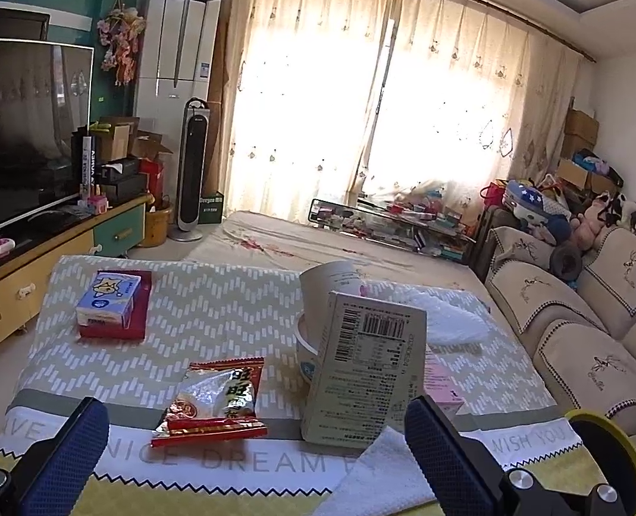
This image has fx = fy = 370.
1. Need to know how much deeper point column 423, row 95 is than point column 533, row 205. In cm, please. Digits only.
39
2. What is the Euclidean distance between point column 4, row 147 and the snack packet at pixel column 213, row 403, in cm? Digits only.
161
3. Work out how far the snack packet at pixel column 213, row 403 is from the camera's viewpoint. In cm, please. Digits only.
26
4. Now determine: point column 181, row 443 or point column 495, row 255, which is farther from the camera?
point column 495, row 255
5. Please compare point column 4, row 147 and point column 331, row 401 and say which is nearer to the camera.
point column 331, row 401
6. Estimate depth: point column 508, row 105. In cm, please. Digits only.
252
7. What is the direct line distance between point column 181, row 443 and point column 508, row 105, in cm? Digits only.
317
